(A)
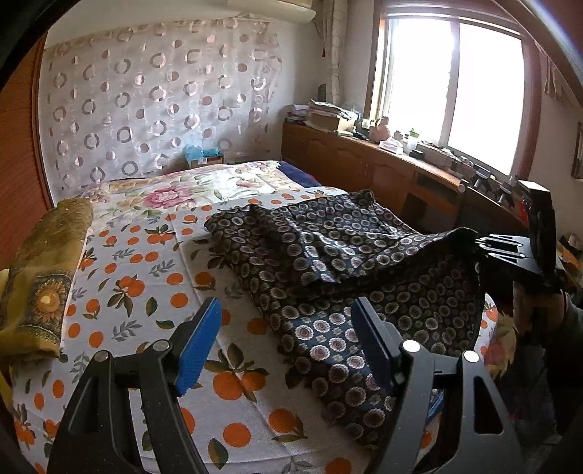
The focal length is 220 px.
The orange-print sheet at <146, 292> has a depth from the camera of 22 centimeters.
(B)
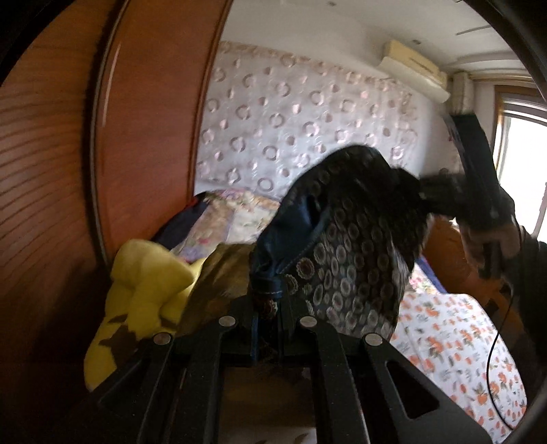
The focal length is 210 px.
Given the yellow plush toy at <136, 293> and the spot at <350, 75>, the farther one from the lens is the spot at <350, 75>.
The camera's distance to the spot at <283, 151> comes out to 187 centimeters.
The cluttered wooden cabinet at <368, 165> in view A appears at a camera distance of 146 centimeters.
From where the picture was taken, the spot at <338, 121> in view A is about 157 centimeters away.
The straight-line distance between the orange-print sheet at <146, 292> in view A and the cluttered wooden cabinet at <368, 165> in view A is 158 centimeters.
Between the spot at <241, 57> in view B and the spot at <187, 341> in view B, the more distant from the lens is the spot at <241, 57> in view B.
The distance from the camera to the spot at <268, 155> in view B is 189 centimeters.
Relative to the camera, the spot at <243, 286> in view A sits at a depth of 24 centimeters.
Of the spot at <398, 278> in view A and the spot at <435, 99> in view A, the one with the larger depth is the spot at <435, 99> in view A.
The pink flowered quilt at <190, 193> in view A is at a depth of 103 centimeters.
